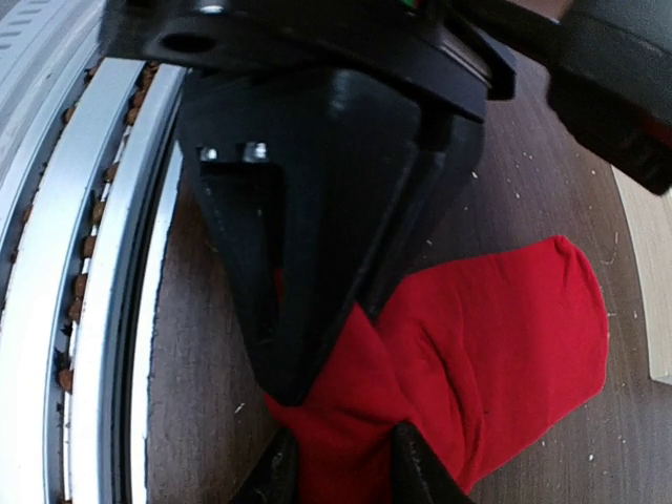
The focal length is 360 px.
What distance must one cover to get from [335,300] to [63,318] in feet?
0.294

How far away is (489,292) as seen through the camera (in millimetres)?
141

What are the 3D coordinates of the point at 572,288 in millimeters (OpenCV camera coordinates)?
(122, 20, 160)

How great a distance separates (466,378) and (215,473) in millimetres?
91

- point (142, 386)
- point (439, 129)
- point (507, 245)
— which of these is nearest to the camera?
point (439, 129)

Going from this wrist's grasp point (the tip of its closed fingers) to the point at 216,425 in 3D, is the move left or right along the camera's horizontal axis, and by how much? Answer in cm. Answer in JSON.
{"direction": "left", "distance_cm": 3.8}

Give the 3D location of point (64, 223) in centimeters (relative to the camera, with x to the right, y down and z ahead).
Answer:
(-9.4, -0.9, 9.7)

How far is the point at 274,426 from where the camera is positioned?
0.321 feet

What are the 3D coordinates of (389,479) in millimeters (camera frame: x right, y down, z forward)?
(13, 63, 84)

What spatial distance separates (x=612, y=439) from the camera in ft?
0.469

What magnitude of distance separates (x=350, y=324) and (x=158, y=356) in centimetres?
6.0

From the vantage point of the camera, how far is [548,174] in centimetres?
20.7

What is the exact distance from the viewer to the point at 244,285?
88mm

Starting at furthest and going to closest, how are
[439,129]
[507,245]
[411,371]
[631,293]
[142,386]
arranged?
[631,293] > [507,245] > [411,371] > [142,386] > [439,129]

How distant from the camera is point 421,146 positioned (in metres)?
0.072

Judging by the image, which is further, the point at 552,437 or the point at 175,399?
the point at 552,437

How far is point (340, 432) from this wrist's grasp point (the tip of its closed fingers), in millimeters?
10

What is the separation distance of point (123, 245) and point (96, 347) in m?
0.035

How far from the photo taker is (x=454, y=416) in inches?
4.41

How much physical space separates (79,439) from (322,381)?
76 millimetres

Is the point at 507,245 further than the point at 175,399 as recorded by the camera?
Yes

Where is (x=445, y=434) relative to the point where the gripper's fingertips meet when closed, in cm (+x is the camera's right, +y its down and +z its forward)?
(3.4, 0.8, 1.5)

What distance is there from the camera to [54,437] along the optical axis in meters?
0.072

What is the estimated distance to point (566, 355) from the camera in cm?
14.4

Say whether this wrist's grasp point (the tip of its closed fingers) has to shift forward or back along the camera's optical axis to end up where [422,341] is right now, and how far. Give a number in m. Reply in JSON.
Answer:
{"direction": "forward", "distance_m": 0.028}
